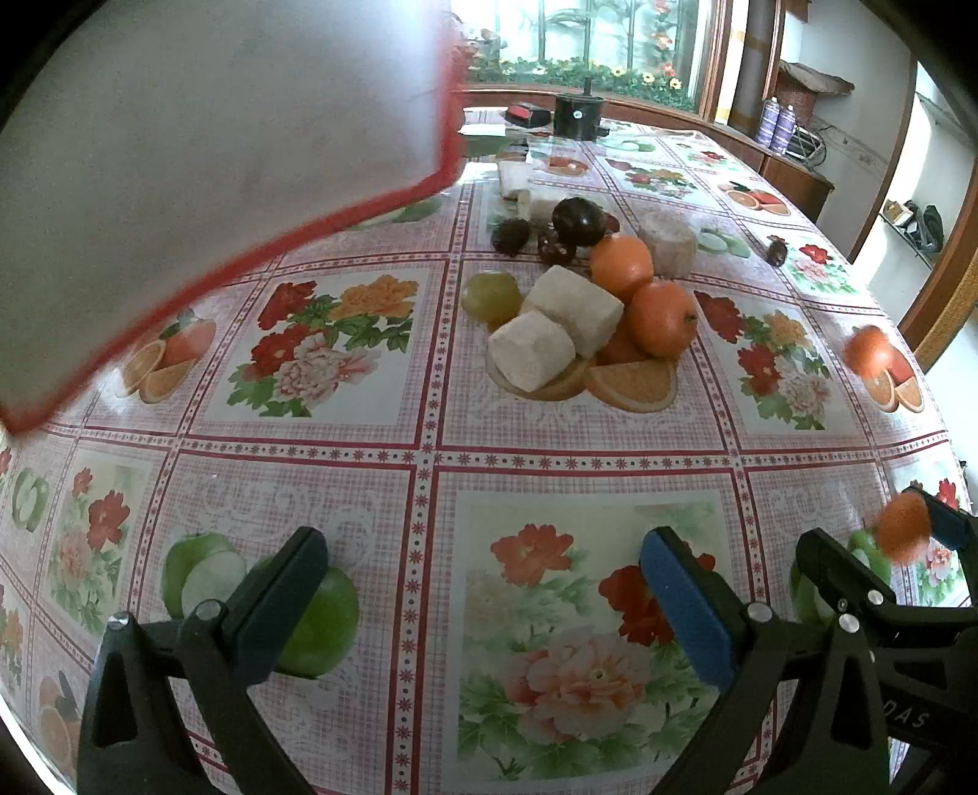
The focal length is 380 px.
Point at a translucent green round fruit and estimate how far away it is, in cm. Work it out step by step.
Pixel: (490, 299)
Edges: (461, 297), (522, 297)
Span in the image = 522 - 461 = 61 px
True span ~ 2.6 cm
Distance = focal length * true span / span in the image = 380 * 2.6 / 61 = 16.2 cm
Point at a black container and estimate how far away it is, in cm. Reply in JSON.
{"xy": [579, 111], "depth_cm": 32.4}
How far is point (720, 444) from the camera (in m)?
0.13
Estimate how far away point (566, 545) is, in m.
0.11
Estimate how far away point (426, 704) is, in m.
0.08
